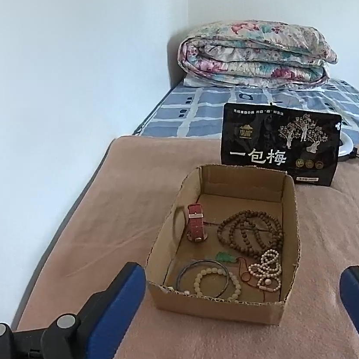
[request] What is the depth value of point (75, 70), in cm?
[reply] About 49.2 centimetres from the camera.
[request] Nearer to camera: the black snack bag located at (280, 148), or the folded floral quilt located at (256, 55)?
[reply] The black snack bag.
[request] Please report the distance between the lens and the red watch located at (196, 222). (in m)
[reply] The red watch located at (196, 222) sits about 0.371 metres away.
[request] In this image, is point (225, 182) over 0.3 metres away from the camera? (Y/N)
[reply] Y
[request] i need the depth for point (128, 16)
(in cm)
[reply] Point (128, 16) sits about 68.0 centimetres away.
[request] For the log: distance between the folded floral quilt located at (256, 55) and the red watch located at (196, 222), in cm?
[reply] Somewhere around 101.3 centimetres.
